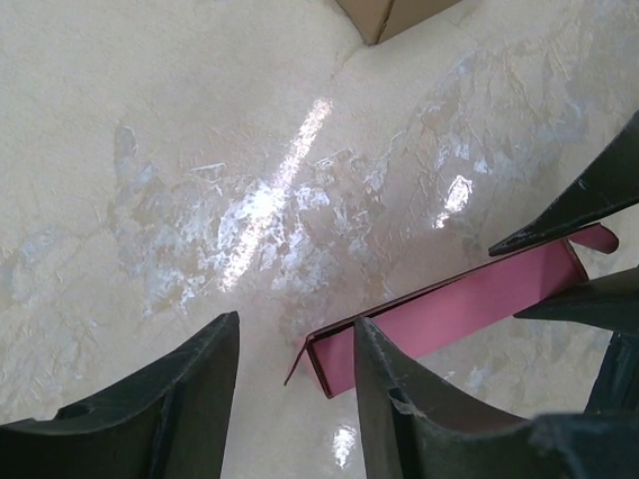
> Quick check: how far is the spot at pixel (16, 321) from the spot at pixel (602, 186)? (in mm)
293mm
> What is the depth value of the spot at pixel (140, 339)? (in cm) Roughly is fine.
25cm
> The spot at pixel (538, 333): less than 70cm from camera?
yes
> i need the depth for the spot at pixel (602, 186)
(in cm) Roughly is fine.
14cm
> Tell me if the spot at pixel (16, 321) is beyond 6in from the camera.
yes
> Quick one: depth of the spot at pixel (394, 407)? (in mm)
73mm
